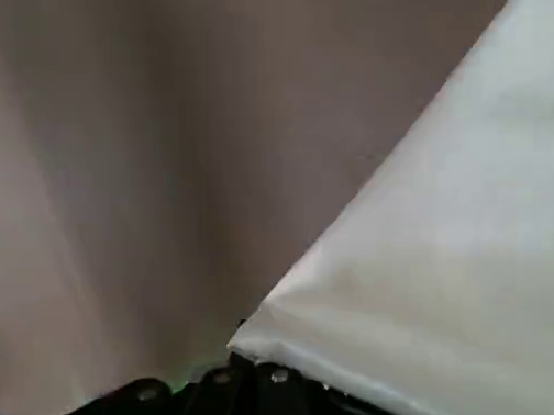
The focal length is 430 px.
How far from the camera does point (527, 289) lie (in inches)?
5.35

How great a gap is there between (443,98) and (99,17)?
1.078ft

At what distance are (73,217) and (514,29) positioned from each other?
505 millimetres

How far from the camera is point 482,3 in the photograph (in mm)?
211

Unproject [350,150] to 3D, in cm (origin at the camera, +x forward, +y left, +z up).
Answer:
(28.6, -5.0, 3.8)

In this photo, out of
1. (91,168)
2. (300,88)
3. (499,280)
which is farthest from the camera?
(91,168)

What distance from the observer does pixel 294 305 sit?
13.7 cm

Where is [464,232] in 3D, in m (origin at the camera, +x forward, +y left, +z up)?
(0.144, -0.064, -0.008)

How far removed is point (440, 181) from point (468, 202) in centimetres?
1.2

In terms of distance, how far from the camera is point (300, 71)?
283 mm

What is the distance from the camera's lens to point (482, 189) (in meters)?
0.15

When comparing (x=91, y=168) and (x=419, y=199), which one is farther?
(x=91, y=168)

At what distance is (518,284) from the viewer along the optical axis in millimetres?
137

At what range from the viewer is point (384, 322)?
0.431 feet

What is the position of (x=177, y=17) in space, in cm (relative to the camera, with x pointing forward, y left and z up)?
(32.1, 7.6, 14.7)

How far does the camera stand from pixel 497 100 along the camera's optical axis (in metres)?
0.15

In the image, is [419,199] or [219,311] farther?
[219,311]

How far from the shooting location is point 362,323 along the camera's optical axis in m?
0.13

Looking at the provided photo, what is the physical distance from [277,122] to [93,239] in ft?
1.04

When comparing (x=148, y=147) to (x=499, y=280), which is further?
(x=148, y=147)

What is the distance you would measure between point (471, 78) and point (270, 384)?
5.02 inches

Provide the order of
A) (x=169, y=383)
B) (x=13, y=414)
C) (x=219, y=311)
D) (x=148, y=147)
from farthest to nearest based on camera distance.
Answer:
(x=13, y=414)
(x=169, y=383)
(x=219, y=311)
(x=148, y=147)

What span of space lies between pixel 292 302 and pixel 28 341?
0.80m
